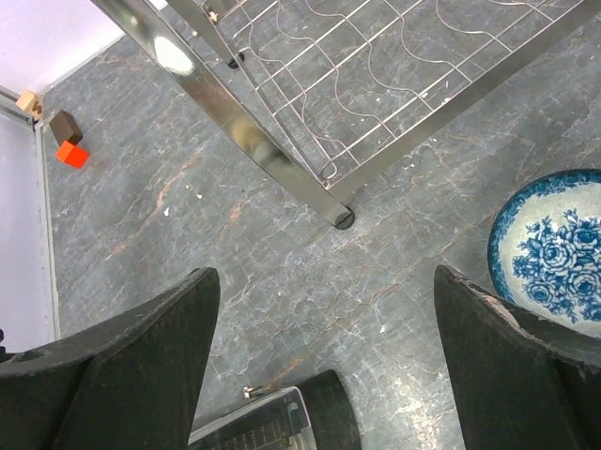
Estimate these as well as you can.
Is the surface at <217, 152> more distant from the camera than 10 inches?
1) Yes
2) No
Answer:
1
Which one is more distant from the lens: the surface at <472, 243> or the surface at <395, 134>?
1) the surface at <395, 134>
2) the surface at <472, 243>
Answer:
1
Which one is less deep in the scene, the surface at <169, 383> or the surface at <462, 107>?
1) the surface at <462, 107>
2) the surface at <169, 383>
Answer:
2
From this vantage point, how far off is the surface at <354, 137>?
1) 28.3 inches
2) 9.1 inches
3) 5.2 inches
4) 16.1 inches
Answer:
4
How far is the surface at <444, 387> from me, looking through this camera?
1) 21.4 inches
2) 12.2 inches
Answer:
2
